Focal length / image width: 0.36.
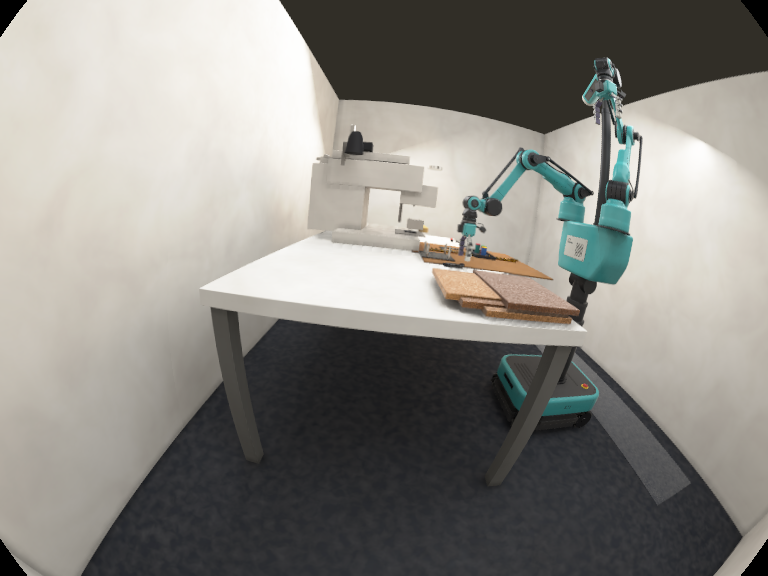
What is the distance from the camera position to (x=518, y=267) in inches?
55.93

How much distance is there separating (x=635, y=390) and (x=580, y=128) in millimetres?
2654

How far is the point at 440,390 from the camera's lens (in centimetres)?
153.2

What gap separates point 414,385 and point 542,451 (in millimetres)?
830

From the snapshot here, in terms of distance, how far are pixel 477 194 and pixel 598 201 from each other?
2373 mm

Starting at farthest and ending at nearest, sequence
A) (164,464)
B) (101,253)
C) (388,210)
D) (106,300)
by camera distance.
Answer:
(388,210), (164,464), (106,300), (101,253)

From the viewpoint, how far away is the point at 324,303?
655 millimetres

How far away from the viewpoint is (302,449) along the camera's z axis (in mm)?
1011

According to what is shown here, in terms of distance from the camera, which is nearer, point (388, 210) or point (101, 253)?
point (101, 253)

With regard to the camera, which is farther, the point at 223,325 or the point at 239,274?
the point at 239,274

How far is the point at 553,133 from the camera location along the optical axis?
8.895 ft

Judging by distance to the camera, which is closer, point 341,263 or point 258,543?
point 258,543

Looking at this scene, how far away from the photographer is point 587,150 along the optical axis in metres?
2.08

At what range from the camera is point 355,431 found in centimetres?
116.5

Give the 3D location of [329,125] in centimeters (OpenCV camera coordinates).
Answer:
(-63.7, -189.9, 280.4)

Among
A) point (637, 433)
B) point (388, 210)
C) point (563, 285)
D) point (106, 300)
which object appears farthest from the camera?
point (388, 210)

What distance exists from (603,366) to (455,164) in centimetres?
280.1

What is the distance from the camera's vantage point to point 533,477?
897 millimetres

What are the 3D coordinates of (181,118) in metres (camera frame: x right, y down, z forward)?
(-0.787, -0.659, 0.725)

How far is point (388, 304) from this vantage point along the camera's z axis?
69.6 centimetres

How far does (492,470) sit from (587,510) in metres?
0.52

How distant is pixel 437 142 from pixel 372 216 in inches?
49.96

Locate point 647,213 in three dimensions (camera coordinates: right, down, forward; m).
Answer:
(2.024, -0.572, 1.378)
